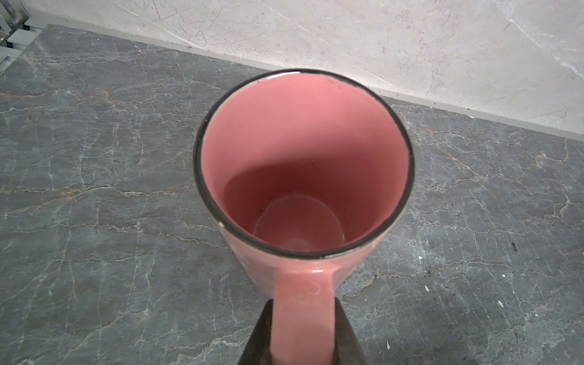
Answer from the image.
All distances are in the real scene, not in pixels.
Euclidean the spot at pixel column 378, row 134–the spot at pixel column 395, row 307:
6 inches
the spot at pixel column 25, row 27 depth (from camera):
11 inches
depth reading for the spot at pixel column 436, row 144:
11 inches
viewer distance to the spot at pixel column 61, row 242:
7 inches
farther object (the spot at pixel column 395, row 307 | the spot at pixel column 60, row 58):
the spot at pixel column 60, row 58
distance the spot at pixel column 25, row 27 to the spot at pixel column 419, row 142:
19 inches
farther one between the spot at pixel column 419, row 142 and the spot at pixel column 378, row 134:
the spot at pixel column 419, row 142
